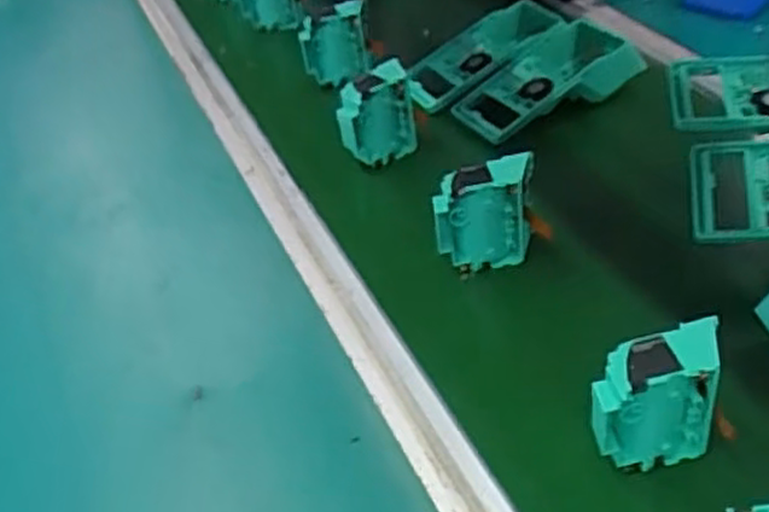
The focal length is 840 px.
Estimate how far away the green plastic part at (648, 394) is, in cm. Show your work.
Opposite edges: (651, 334), (651, 470)
Physical span ≈ 7.7 cm
Span in pixels = 470 - 334 = 136 px
Depth = focal length × physical span / span in pixels = 840 × 7.7 / 136 = 47.6 cm
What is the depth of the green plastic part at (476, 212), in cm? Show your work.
Opposite edges: (490, 159), (489, 269)
Physical span ≈ 8.2 cm
Span in pixels = √((490 - 489)² + (269 - 159)²) = 110 px
Depth = focal length × physical span / span in pixels = 840 × 8.2 / 110 = 62.6 cm
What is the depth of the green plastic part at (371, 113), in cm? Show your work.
Opposite edges: (383, 60), (383, 167)
Physical span ≈ 9.5 cm
Span in pixels = 167 - 60 = 107 px
Depth = focal length × physical span / span in pixels = 840 × 9.5 / 107 = 74.6 cm
